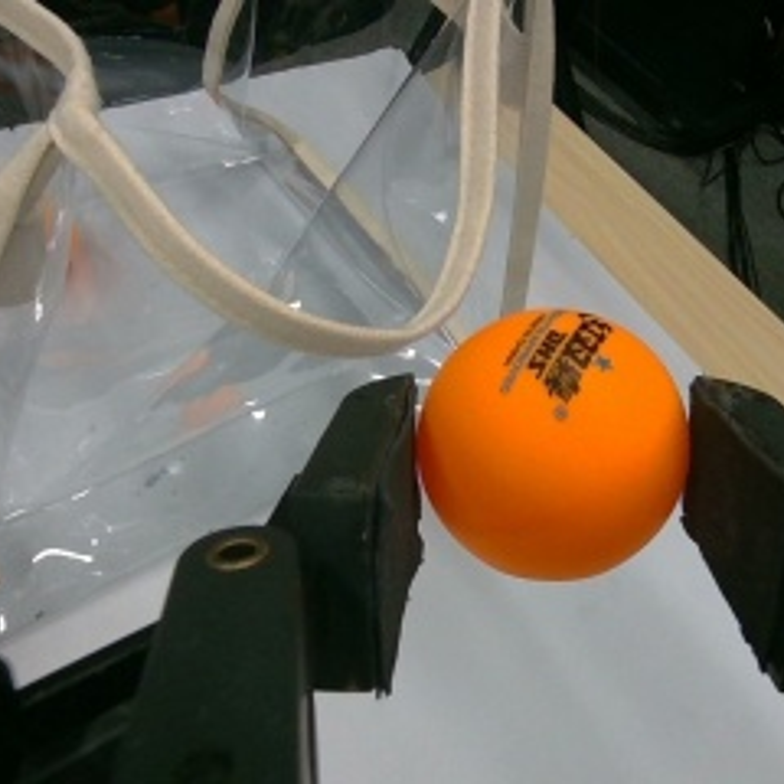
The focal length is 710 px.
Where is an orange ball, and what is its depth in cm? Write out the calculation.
Pixel: (550, 445)
Endpoints: (553, 311), (553, 579)
Span in pixels = 579 − 311 = 268 px
True span ≈ 3.5 cm
Depth = focal length × true span ÷ span in pixels = 710 × 3.5 ÷ 268 = 9.3 cm
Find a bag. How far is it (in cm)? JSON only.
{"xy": [119, 282], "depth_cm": 34.3}
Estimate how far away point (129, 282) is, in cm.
34.4
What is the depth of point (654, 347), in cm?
39.1
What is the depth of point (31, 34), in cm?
16.3
